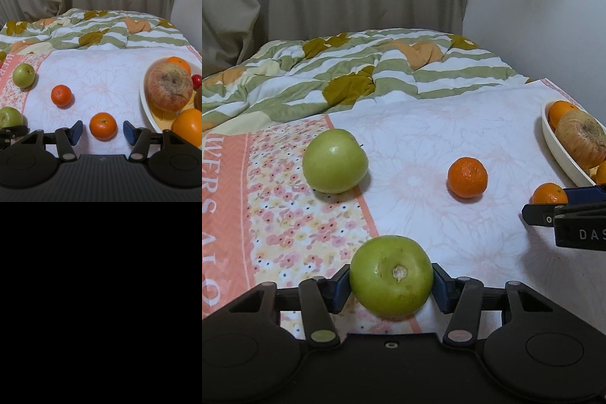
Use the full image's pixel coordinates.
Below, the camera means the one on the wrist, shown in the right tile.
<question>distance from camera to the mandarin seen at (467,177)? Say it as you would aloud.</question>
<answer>seven inches</answer>
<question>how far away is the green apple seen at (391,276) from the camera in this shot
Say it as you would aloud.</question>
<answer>five inches</answer>
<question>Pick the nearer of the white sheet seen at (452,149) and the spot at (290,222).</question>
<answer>the spot at (290,222)</answer>
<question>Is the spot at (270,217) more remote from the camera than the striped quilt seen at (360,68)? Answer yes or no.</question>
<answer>no</answer>
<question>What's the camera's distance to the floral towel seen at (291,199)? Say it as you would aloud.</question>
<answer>eight inches</answer>
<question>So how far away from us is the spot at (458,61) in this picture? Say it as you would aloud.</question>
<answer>thirty inches</answer>
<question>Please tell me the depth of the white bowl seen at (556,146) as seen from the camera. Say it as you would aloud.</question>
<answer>nine inches</answer>
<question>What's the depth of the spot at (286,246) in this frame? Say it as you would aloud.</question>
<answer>seven inches</answer>
